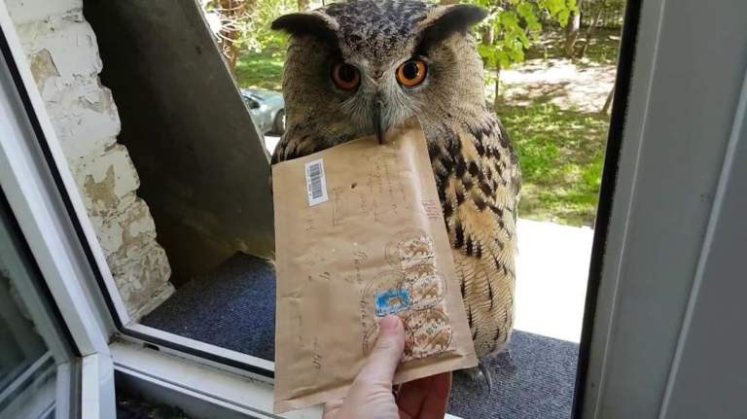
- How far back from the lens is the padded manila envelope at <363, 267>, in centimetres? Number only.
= 66.3
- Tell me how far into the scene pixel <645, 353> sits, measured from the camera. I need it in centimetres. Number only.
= 67.0
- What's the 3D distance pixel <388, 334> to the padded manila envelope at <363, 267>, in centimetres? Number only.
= 6.9
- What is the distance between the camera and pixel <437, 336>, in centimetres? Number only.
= 64.2
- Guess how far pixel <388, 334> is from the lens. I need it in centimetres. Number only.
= 63.8
